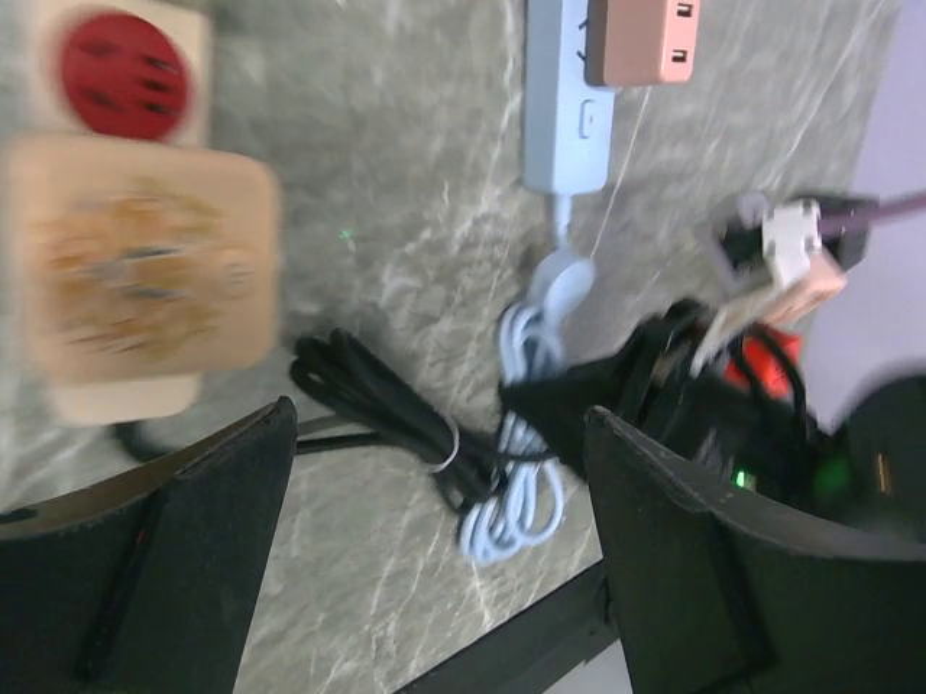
Are the gripper fingertips closer than 23 cm to the beige power strip at (x=139, y=398)?
Answer:
yep
